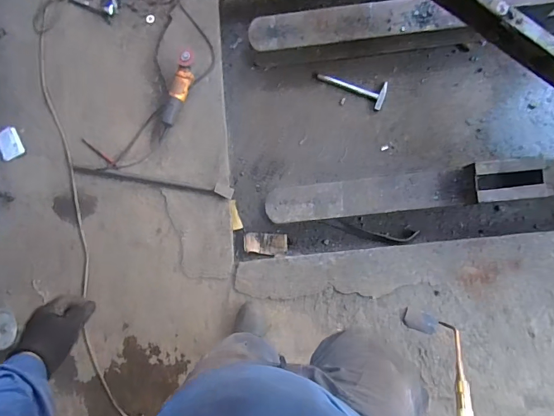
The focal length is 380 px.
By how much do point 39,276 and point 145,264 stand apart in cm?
40.5

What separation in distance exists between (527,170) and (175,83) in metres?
1.258

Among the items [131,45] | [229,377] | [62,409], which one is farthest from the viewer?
[131,45]

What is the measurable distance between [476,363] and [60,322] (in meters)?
1.385

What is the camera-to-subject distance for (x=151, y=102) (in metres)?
1.483

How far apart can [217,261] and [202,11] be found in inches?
38.07

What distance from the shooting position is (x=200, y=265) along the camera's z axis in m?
1.402

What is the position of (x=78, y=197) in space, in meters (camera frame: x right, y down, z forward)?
(-0.761, -0.036, 1.434)

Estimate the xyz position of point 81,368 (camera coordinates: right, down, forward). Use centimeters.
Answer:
(-73.4, 60.2, 134.5)

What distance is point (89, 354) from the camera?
134.7 centimetres

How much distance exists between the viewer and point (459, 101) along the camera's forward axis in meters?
1.579

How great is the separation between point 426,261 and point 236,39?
45.38 inches

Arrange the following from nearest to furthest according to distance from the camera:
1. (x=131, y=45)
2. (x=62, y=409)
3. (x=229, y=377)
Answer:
1. (x=229, y=377)
2. (x=62, y=409)
3. (x=131, y=45)

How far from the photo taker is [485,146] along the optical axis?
5.120ft

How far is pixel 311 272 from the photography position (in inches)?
54.83

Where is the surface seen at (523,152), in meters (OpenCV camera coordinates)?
(0.974, -0.211, 1.563)

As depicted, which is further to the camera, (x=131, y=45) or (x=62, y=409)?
(x=131, y=45)

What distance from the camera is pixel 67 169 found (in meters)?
1.448

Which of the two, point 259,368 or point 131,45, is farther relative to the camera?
point 131,45

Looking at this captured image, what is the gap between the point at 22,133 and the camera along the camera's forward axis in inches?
57.40

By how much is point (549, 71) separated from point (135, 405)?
5.865 feet

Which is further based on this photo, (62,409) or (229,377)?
(62,409)

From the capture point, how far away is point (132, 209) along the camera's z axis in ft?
4.691
